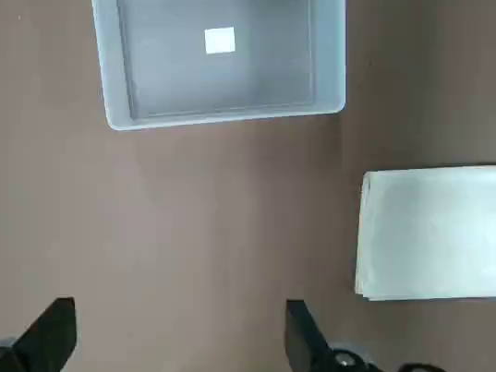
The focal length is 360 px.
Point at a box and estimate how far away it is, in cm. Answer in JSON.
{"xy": [219, 44], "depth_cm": 55.9}
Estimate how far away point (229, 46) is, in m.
0.560
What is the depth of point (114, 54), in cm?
52.2
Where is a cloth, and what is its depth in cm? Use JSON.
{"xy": [431, 229], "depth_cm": 59.5}
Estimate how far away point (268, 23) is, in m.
0.552
